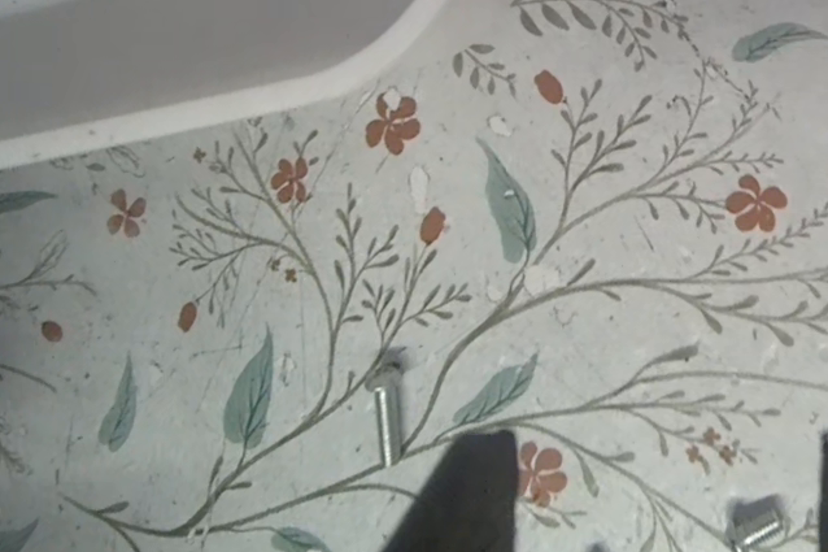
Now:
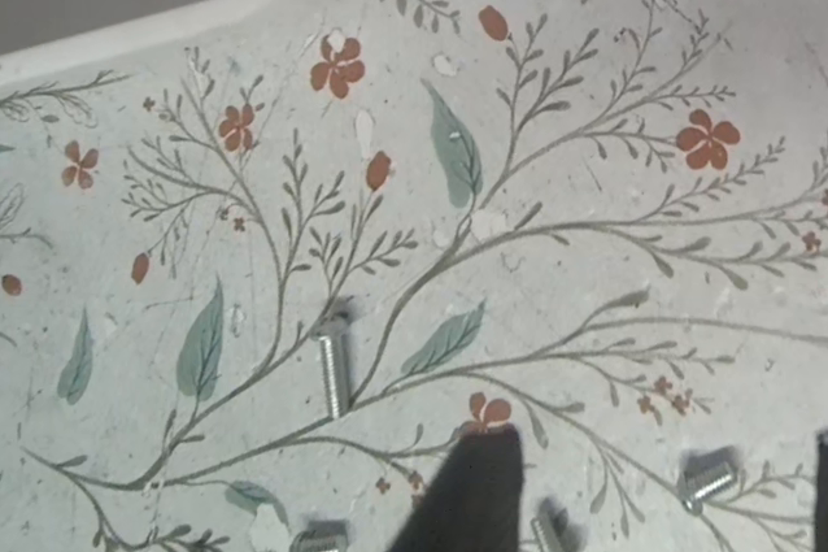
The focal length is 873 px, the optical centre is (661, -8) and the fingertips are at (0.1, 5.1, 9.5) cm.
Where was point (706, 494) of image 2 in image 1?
[753, 540]
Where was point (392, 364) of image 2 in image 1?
[444, 413]
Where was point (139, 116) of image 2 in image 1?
[189, 166]
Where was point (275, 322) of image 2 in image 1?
[326, 372]
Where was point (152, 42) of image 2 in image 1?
[251, 114]
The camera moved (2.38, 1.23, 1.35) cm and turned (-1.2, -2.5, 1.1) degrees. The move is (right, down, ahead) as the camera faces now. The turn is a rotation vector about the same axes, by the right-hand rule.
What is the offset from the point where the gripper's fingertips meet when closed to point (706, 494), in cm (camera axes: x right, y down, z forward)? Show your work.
Match in image 1: (753, 540)
Lens distortion: small
Corrected for the turn = (753, 540) rotated by (1.2, 2.5, -1.1) degrees = (801, 516)
Parallax in x = 801 - 706 = 95 px
Pixels from centre = 801 - 661 = 140 px
Depth = (focal length * move right - pixels from centre * move ahead) / parallax = (873 * 2.38 - 140 * 1.35) / 95 = (2077.74 - 189) / 95 = 1888.74 / 95 = 19.9 cm
Right of the camera ~ 1.0 cm
Down from the camera ~ 10.7 cm
Offset = (right, down, depth) - fingertips = (1.0, 10.7, 19.9) - (0.1, 5.1, 9.5) = (0.9, 5.6, 10.4) cm
Would closing now pinch that exact spot? no
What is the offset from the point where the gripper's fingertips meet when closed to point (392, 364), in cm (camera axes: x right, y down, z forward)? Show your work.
Match in image 1: (444, 413)
Lens distortion: small
Corrected for the turn = (444, 413) rotated by (1.2, 2.5, -1.1) degrees = (494, 390)
Parallax in x = 494 - 392 = 102 px
Pixels from centre = 494 - 661 = -167 px
Depth = (focal length * move right - pixels from centre * move ahead) / parallax = (873 * 2.38 - (-167) * 1.35) / 102 = (2077.74 - (-225.45)) / 102 = 2303.19 / 102 = 22.6 cm
Right of the camera ~ -6.9 cm
Down from the camera ~ 9.0 cm
Offset = (right, down, depth) - fingertips = (-6.9, 9.0, 22.6) - (0.1, 5.1, 9.5) = (-7.0, 3.9, 13.1) cm
Would closing now pinch that exact spot? no
